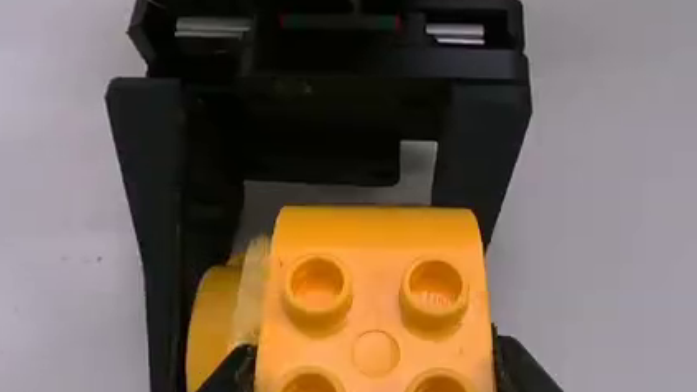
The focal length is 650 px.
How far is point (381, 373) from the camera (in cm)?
8.2
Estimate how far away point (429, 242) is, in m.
0.094
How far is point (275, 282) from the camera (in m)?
0.090
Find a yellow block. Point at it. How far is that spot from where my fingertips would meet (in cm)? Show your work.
Where the fingertips would meet: at (376, 376), depth ≈ 9.5 cm
Yellow block: at (376, 310), depth ≈ 8.7 cm
Ahead = object depth - fingertip depth = 8.7 - 9.5 = -0.8 cm
Right of the fingertips ≈ 0.0 cm
Down from the fingertips ≈ -1.2 cm
Straight-line distance = sqrt(ahead^2 + right^2 + down^2) = sqrt((-0.8)^2 + 0.0^2 + (-1.2)^2) = 1.4 cm
